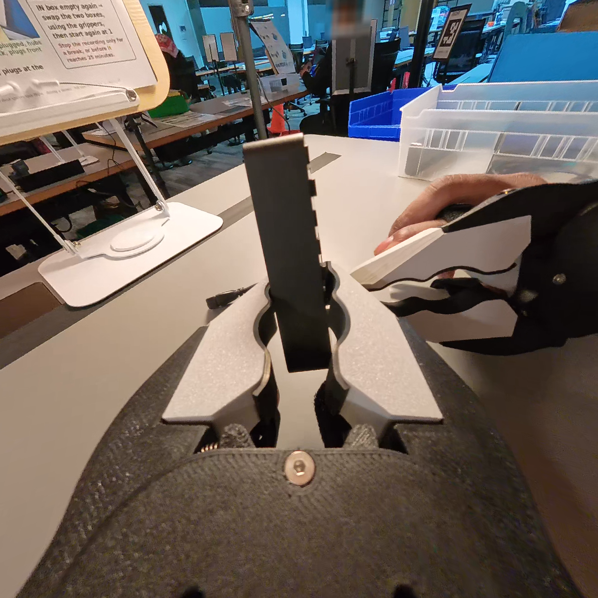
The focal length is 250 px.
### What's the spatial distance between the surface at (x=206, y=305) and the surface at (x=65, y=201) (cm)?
146.3cm

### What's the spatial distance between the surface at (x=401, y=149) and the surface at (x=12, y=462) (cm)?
58.4cm

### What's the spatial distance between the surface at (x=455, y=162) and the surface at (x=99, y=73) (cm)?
49.9cm

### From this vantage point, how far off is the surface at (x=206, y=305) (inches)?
10.8in

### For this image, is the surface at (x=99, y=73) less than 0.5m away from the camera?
Yes

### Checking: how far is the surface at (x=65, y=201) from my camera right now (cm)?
120.7cm

